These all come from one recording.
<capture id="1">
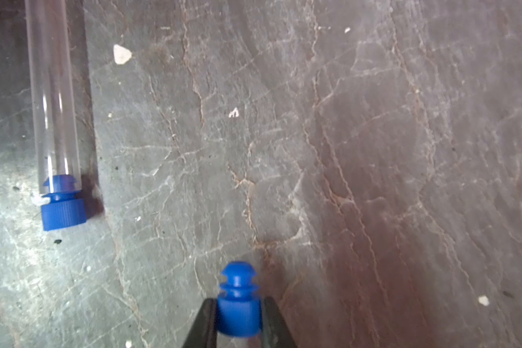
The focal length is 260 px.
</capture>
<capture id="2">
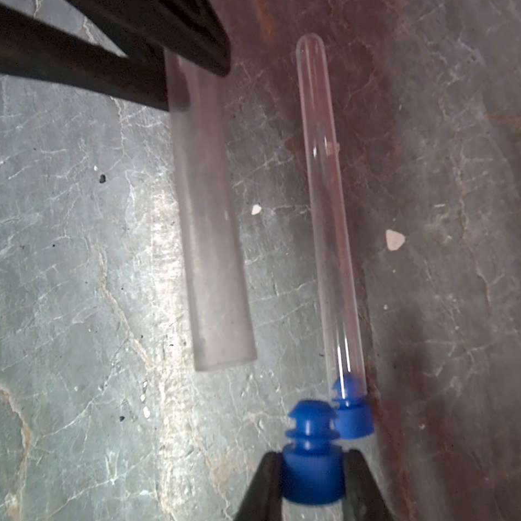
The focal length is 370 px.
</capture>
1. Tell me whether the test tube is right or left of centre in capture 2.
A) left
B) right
B
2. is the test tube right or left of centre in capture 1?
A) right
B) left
B
